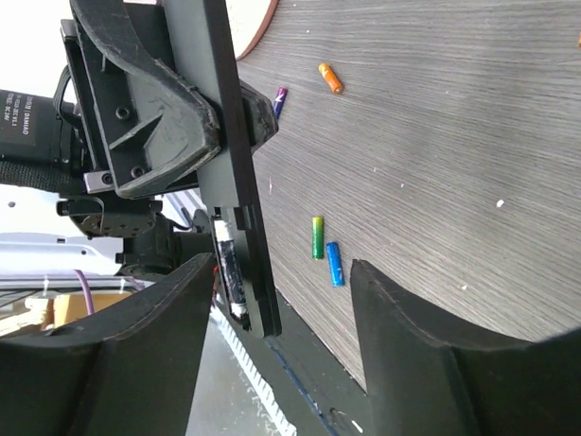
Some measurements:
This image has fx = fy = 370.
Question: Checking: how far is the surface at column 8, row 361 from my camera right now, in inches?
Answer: Maybe 1.7 inches.

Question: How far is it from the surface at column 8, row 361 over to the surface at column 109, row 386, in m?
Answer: Somewhere around 0.021 meters.

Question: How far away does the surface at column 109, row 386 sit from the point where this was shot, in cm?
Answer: It's roughly 6.2 centimeters from the lens.

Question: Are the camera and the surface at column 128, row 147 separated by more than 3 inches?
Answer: Yes.

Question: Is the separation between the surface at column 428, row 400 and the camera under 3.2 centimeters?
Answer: No.

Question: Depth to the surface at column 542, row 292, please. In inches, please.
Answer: 8.6 inches or so.

